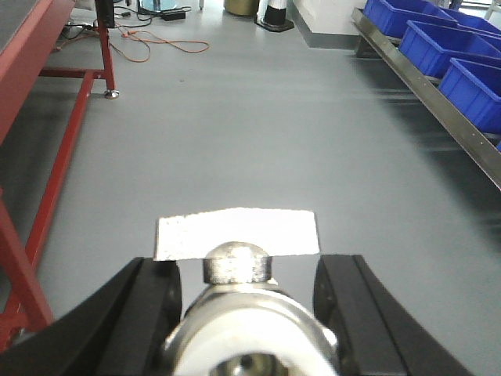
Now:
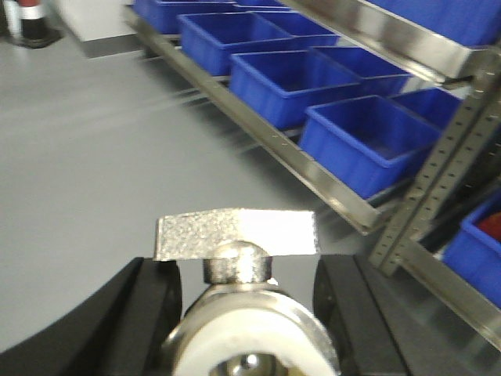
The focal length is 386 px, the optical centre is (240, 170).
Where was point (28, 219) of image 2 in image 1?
[121, 172]
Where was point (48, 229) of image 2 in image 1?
[137, 182]
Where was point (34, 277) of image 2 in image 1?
[123, 219]
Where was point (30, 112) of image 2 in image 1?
[128, 83]
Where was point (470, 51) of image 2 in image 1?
out of view
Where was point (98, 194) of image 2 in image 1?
[180, 159]
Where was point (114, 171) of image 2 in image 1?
[195, 142]
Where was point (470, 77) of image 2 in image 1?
out of view
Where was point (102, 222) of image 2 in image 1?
[182, 183]
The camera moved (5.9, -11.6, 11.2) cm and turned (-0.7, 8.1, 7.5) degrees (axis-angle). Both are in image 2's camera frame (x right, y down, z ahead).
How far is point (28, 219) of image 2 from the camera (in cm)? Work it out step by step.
Match in image 1: (121, 172)
Lens distortion: small
Without the rotation = (121, 172) rotated by (0.7, -8.1, -7.5) degrees = (59, 187)
Parallax in y = 187 - 219 = -32 px
Pixels from centre = 187 - 170 = 17 px
Depth = (focal length · move down - pixels from centre · move ahead) / parallax = (386 · (-11.6) - 17 · 11.2) / (-32) = (-4477.6 - 190.4) / (-32) = -4668 / (-32) = 145.9 cm
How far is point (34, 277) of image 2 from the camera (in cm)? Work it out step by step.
Match in image 1: (123, 219)
Lens distortion: small
Without the rotation = (123, 219) rotated by (0.7, -8.1, -7.5) degrees = (68, 236)
Parallax in y = 236 - 277 = -41 px
Pixels from centre = 236 - 170 = 66 px
Depth = (focal length · move down - pixels from centre · move ahead) / parallax = (386 · (-11.6) - 66 · 11.2) / (-41) = (-4477.6 - 739.2) / (-41) = -5216.8 / (-41) = 127.2 cm
